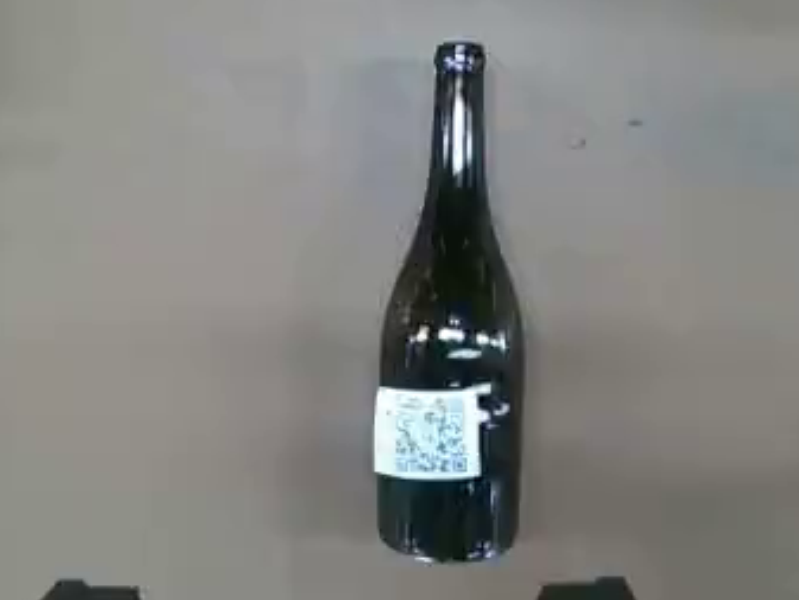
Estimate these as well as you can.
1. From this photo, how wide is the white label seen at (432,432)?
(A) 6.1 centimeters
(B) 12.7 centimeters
A
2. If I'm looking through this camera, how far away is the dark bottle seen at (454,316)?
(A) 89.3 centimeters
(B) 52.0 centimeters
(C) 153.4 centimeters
B
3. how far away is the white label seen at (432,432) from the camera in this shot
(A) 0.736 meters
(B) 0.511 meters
B
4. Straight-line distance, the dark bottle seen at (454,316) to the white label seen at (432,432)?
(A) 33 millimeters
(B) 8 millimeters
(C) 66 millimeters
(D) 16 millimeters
C
